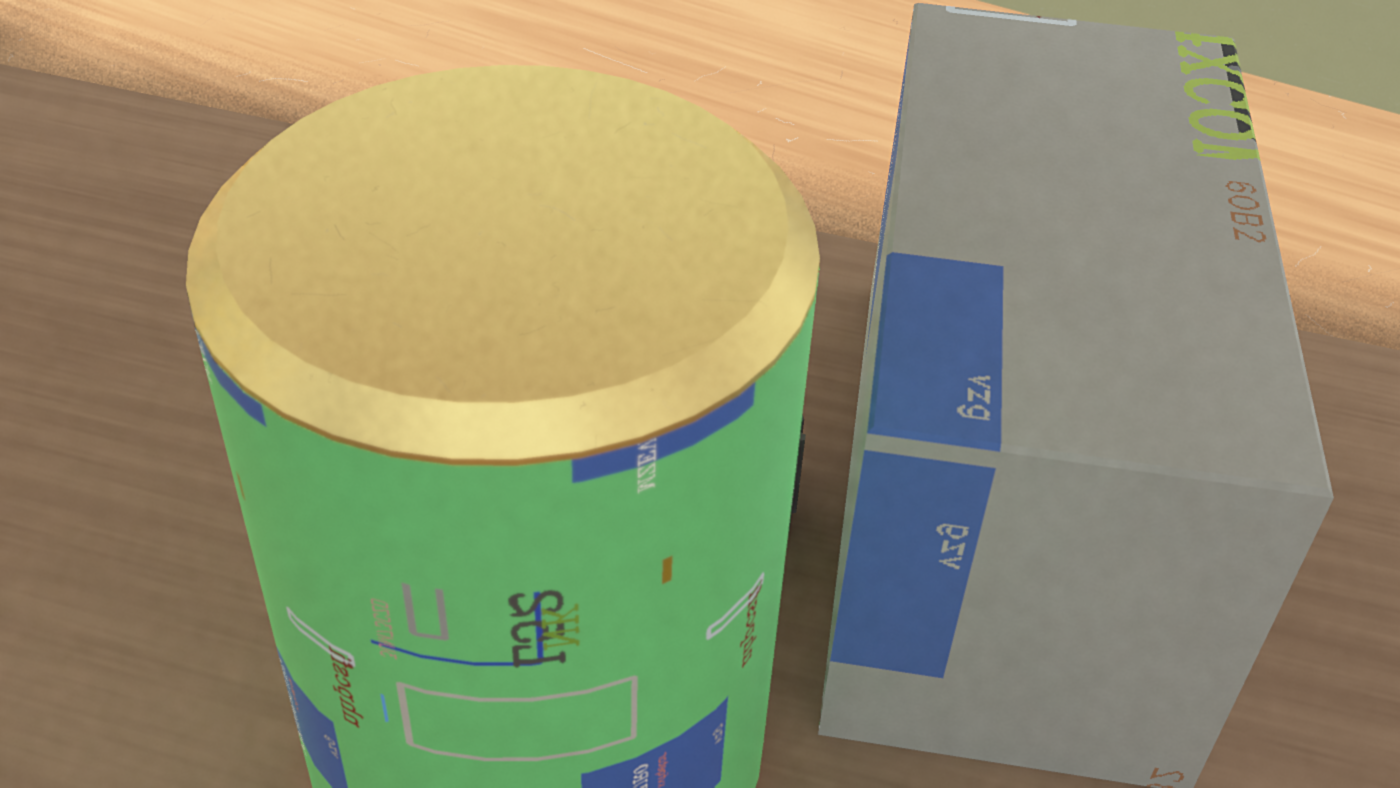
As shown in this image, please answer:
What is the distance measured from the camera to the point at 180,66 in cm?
41.9

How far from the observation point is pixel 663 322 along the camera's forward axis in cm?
15.8

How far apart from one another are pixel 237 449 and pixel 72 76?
291 millimetres

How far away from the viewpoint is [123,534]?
0.277m

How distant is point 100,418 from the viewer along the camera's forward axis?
300mm

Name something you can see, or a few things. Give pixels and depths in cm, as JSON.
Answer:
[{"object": "box", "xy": [1070, 407], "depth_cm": 20.5}]

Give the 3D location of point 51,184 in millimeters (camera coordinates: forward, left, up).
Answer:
(358, 158, 51)

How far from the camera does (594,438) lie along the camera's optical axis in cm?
15.0

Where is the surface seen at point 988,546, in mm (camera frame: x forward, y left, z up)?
(212, -42, -22)

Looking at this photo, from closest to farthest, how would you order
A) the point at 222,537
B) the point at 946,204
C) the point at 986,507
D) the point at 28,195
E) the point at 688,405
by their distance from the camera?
the point at 688,405, the point at 986,507, the point at 946,204, the point at 222,537, the point at 28,195

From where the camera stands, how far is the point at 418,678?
17.5 cm

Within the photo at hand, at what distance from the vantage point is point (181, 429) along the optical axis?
299 millimetres

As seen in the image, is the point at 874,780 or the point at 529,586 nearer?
the point at 529,586

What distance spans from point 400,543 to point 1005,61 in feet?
0.546

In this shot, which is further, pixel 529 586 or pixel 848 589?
pixel 848 589

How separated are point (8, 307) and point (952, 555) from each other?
8.77 inches

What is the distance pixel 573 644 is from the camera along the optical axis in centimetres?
17.0

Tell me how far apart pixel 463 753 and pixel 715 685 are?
3.3 centimetres
